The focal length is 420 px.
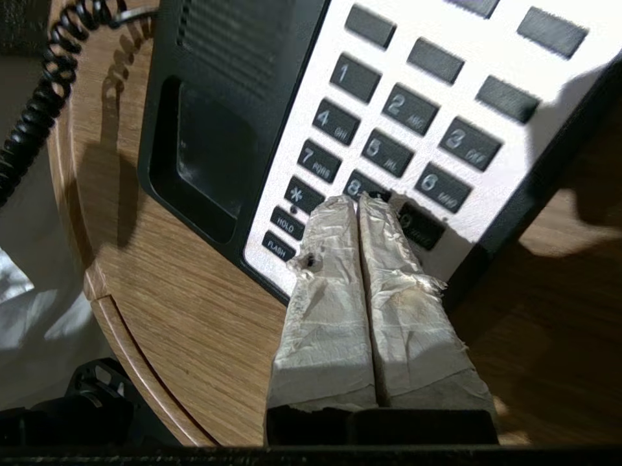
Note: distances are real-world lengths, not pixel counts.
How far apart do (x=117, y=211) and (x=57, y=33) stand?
0.099 m

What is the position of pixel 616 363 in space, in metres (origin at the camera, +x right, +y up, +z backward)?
(0.107, -0.046, -0.142)

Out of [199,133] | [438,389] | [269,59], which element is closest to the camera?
[438,389]

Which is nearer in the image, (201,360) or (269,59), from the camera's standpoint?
(269,59)

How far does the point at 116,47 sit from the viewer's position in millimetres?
216

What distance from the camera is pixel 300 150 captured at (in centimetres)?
14.6

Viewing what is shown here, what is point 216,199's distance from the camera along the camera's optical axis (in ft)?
0.611

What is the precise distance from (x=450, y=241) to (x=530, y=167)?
31 mm

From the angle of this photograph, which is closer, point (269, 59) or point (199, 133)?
point (269, 59)

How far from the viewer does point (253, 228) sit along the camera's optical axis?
16.8 cm

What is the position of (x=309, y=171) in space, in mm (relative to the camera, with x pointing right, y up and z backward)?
(-1, 21, -146)

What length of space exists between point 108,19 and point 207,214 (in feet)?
0.340

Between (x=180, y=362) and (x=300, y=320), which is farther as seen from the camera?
(x=180, y=362)

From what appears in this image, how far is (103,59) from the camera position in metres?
0.224

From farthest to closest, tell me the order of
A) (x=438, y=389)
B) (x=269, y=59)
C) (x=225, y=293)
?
(x=225, y=293) > (x=269, y=59) > (x=438, y=389)

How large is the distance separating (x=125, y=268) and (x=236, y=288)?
9.2 cm

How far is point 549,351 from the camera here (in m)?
0.154

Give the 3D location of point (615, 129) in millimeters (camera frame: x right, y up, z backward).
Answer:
(94, 32, -126)

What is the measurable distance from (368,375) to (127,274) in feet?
0.754

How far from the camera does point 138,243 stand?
25.3 centimetres

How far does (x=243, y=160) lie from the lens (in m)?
0.169

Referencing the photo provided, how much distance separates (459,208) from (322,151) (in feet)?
0.158

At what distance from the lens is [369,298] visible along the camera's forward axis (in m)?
0.095
